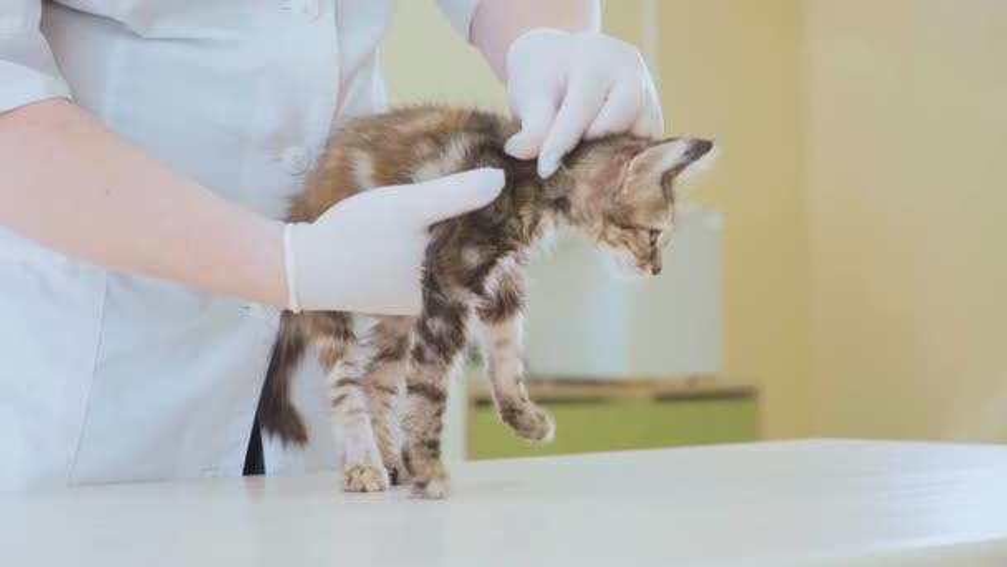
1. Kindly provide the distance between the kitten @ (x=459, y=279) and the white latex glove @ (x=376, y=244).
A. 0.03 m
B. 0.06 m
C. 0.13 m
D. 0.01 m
B
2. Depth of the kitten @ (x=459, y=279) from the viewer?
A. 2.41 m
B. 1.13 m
B
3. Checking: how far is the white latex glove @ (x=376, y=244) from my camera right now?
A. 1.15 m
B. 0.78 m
A
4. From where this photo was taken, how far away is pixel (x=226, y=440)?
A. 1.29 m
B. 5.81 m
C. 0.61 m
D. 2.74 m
A
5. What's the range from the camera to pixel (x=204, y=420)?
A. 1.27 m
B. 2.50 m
A
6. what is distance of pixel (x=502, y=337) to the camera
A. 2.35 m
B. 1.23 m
B
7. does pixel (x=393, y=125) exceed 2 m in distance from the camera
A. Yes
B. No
B
